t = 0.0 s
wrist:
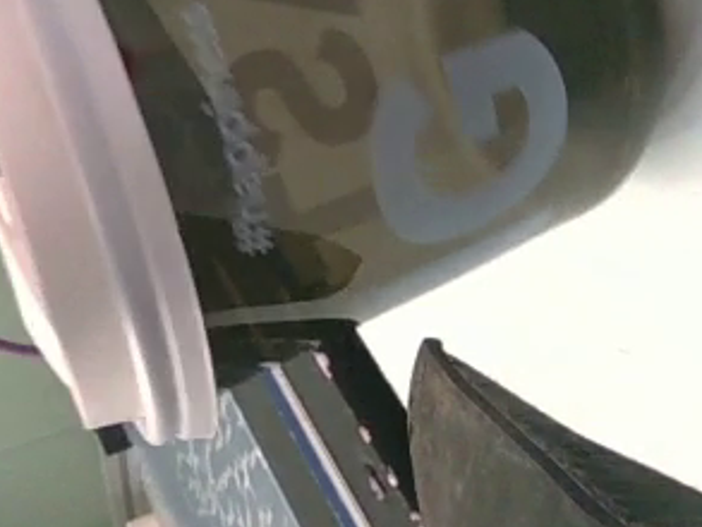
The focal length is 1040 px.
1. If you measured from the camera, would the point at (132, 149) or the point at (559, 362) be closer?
The point at (132, 149), it seems.
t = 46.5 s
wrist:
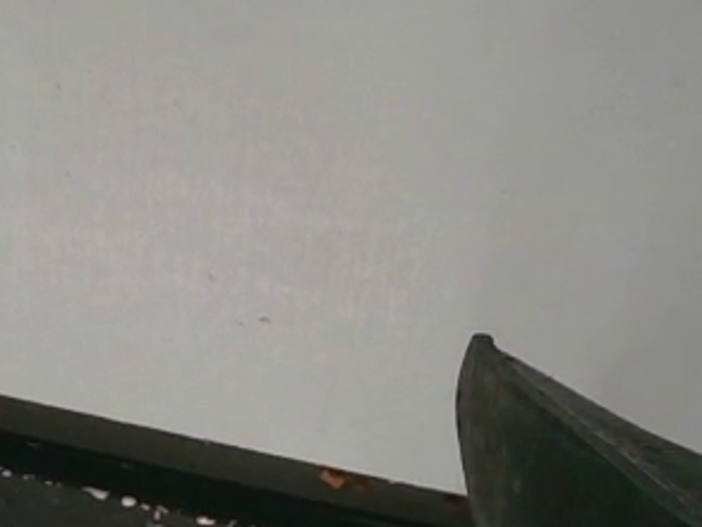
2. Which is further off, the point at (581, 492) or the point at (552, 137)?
I'd go with the point at (552, 137).
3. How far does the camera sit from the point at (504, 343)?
It's roughly 37.1 cm from the lens.
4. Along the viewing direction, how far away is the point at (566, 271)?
The point at (566, 271) sits about 35.8 cm away.
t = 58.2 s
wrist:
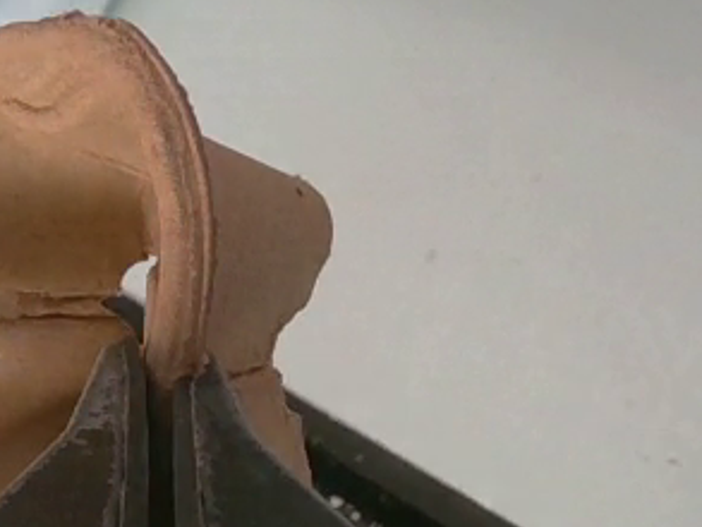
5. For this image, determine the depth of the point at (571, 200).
The depth is 40.6 cm.
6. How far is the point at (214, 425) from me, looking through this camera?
About 10.9 cm from the camera.
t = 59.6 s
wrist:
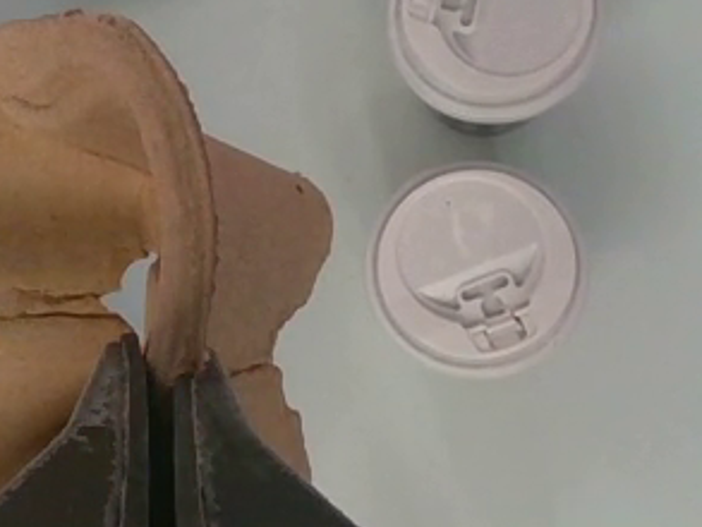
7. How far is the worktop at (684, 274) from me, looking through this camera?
The worktop at (684, 274) sits about 53.0 cm away.
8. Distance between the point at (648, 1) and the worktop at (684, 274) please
Looks like 13.9 cm.
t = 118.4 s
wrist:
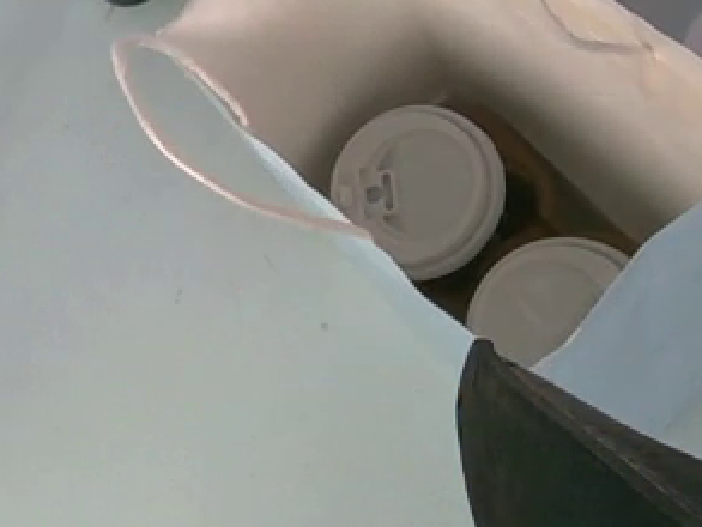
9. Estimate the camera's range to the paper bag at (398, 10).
That's 52.1 cm.
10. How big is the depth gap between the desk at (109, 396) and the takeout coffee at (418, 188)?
Something like 13.6 cm.
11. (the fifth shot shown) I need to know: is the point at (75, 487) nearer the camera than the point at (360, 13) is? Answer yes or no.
No.
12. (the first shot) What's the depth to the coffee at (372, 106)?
13.7 cm or so.
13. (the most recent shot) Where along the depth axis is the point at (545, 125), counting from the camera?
54.8 cm or so.
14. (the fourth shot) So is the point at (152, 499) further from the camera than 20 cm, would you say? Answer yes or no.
No.
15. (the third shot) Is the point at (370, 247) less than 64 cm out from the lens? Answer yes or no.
Yes.
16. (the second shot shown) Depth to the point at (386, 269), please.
36.9 cm.
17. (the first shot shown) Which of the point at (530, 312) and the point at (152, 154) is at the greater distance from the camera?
The point at (530, 312) lies farther out.
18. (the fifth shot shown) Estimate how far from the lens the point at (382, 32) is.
I'd estimate 52.9 cm.
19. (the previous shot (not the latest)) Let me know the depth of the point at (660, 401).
Around 52.2 cm.
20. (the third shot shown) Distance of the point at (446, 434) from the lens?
Its depth is about 44.6 cm.
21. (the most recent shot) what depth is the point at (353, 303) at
About 65.5 cm from the camera.
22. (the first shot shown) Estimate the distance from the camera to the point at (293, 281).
Its depth is about 13.9 cm.
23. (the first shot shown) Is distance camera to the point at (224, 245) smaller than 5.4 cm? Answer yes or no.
No.
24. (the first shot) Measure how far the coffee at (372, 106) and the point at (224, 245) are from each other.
About 2.7 cm.
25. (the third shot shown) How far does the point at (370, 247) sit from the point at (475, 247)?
That's roughly 4.8 cm.
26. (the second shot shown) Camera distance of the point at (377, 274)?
Depth: 37.0 cm.
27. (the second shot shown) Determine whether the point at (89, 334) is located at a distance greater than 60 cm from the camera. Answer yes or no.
No.
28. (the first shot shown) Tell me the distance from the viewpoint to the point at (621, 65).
Somewhere near 16.5 cm.
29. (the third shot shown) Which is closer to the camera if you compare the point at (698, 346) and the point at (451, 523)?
Looks like the point at (698, 346).
